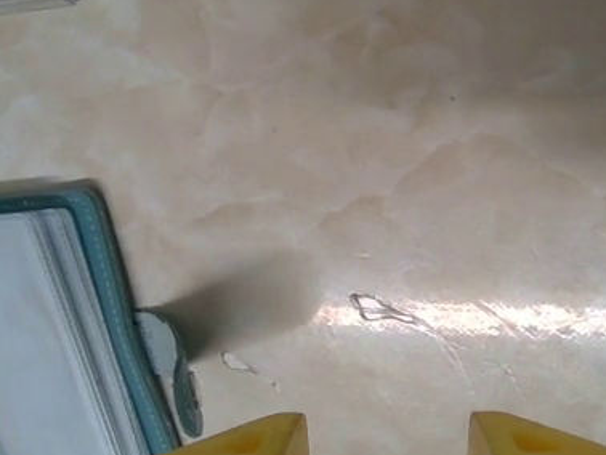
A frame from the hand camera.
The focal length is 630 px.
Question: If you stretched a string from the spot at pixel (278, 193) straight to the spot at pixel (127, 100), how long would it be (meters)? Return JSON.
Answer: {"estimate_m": 0.050}

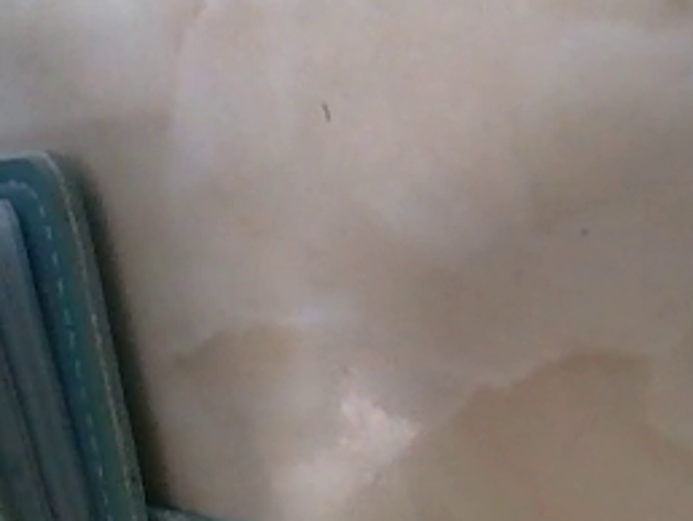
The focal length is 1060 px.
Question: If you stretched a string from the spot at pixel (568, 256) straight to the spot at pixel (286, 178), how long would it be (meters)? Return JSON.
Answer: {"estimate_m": 0.029}

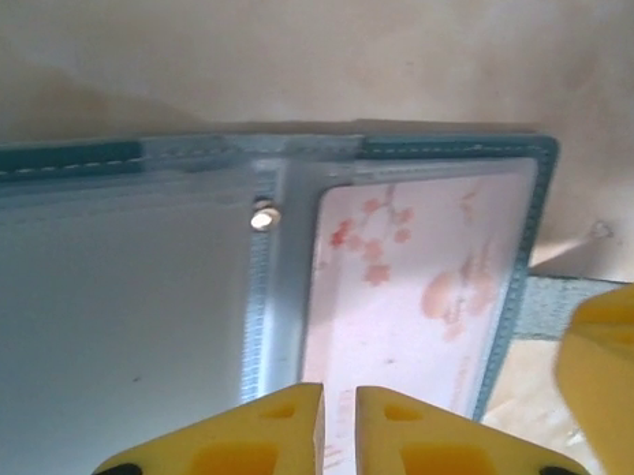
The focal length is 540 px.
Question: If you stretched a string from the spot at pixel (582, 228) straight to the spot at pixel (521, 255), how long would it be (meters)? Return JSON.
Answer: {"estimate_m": 0.030}

